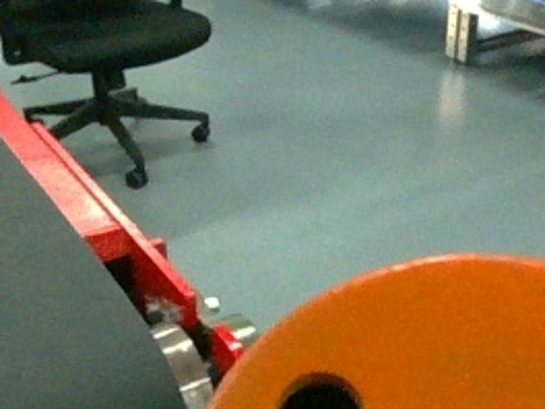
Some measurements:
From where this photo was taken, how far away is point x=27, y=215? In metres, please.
0.619m
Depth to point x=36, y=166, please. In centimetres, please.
70.0cm
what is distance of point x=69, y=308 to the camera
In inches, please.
20.1in
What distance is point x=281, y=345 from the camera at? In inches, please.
3.1in
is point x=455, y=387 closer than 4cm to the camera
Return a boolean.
false
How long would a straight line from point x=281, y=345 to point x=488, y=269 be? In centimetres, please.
2.2cm
